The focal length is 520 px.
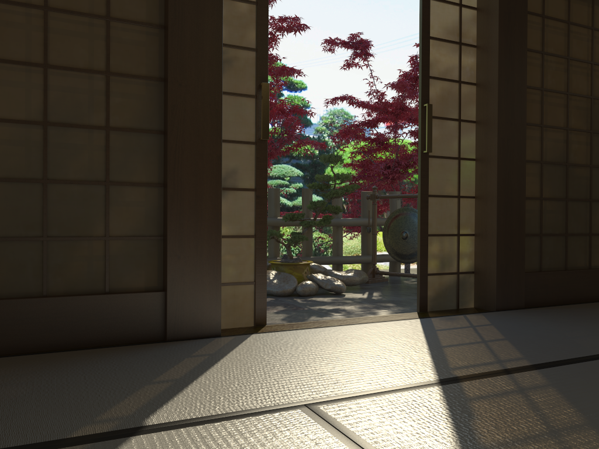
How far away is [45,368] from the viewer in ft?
6.35

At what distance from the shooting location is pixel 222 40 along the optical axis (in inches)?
98.2

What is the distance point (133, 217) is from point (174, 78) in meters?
0.67

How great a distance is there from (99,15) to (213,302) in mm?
1412

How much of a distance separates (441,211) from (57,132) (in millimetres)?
2268

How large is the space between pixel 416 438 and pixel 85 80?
78.7 inches

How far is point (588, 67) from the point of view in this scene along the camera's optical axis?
3758mm

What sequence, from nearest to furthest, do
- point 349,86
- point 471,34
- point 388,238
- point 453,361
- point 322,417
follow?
point 322,417
point 453,361
point 471,34
point 388,238
point 349,86

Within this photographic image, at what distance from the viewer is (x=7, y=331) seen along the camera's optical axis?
2.16 meters

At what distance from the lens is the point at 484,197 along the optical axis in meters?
3.36

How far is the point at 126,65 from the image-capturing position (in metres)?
2.40

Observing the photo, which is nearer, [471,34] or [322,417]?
[322,417]

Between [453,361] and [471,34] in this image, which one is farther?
[471,34]

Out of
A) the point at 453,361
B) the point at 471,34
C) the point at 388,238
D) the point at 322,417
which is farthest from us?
the point at 388,238

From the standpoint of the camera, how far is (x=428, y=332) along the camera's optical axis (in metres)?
2.59

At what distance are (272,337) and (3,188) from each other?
1347 millimetres

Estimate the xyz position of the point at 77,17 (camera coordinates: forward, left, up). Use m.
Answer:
(2.30, 0.99, 0.92)

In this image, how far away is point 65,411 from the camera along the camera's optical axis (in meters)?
1.50

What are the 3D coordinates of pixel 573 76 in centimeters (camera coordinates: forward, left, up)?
(369, -195, 105)

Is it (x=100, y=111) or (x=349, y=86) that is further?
(x=349, y=86)

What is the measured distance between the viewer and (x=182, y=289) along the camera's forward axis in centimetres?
242

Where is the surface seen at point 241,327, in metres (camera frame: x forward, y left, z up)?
(2.76, 0.31, -0.55)

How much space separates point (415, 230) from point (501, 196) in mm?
2030
